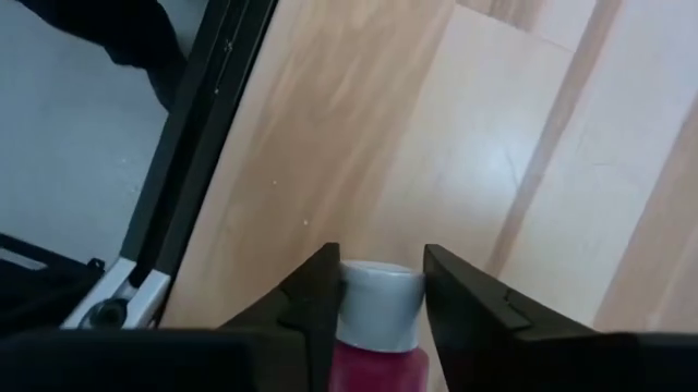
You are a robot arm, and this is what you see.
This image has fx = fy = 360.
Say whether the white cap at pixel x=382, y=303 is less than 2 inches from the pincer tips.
Yep
